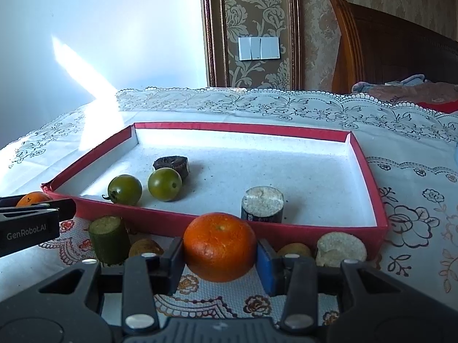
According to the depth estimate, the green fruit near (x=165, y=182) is 26cm from the camera.
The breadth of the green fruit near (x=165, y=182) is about 3cm.
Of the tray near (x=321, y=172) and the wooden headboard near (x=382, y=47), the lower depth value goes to the tray.
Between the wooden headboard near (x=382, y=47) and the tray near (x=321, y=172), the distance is 124cm.
